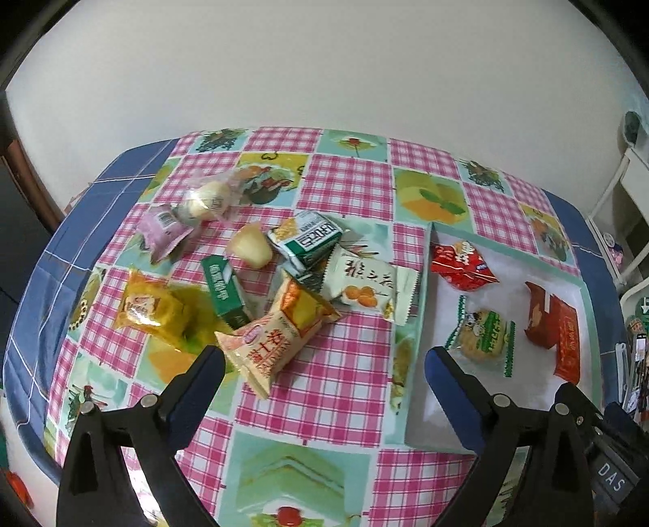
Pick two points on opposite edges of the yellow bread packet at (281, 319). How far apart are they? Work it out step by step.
Actual size ≈ 8.8 cm
Opposite edges: (237, 369), (308, 290)
Apparent size = sqrt((308 - 237)^2 + (369 - 290)^2) = 106 px
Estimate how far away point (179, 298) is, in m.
0.211
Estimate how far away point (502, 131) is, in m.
0.321
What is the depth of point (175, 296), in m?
0.205
